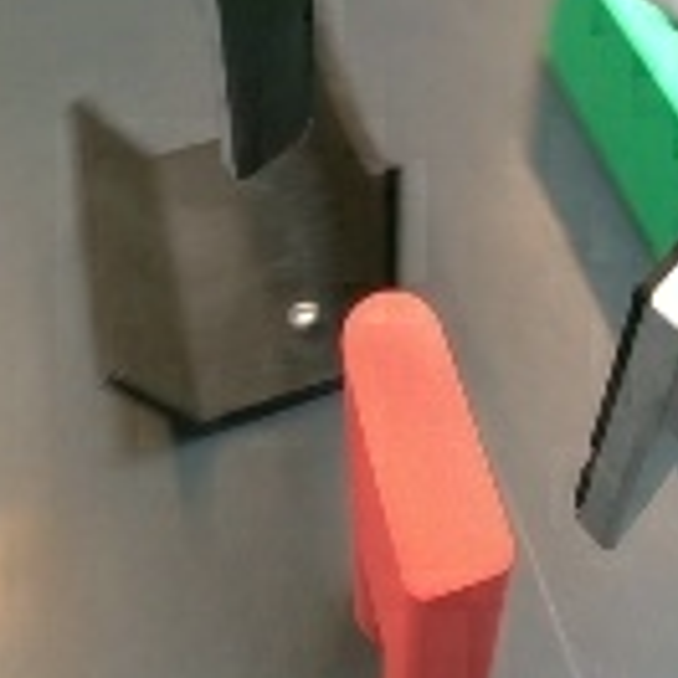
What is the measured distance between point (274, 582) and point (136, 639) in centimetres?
4.8

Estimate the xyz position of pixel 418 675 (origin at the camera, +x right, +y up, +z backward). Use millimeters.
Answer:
(18, -57, -177)

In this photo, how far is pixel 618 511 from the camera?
130 millimetres

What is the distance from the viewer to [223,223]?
35.0 cm

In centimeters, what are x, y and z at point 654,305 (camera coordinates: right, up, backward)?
(4.2, 0.3, -10.5)

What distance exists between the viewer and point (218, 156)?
0.373 metres

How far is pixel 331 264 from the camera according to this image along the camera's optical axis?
0.336 m

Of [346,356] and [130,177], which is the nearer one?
[346,356]

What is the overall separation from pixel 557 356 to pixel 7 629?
8.43 inches

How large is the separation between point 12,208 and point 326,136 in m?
0.146

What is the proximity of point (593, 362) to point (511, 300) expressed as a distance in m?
0.039

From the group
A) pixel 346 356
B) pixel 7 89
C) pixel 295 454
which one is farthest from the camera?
pixel 7 89

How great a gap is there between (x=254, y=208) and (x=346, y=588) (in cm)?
14.1

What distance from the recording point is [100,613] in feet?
0.876

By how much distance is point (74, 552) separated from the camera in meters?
0.279

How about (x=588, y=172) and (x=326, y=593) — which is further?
(x=588, y=172)

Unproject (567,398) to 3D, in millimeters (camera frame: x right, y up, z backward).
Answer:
(88, -17, -306)

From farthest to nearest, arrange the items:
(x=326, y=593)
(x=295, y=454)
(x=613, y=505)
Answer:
1. (x=295, y=454)
2. (x=326, y=593)
3. (x=613, y=505)

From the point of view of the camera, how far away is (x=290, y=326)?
31.9cm

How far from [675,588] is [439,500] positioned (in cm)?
14.0

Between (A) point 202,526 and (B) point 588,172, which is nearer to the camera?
(A) point 202,526

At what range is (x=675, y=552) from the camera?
270 millimetres

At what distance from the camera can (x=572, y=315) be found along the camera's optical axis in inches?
12.89
